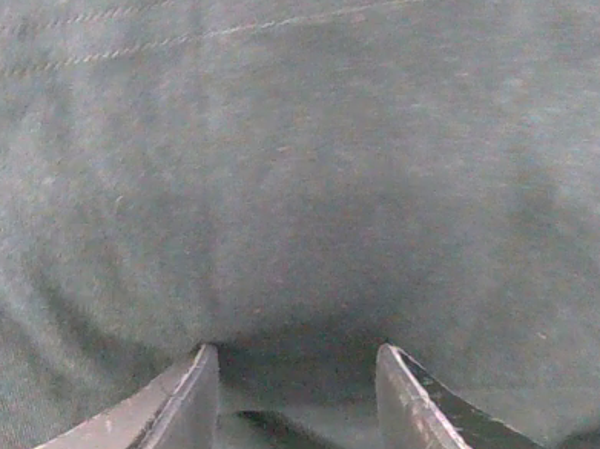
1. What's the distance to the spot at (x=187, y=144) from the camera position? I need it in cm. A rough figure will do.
About 15 cm.
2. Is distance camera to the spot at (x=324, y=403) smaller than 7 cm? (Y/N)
N.
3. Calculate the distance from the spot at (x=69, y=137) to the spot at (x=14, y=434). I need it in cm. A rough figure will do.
About 8 cm.
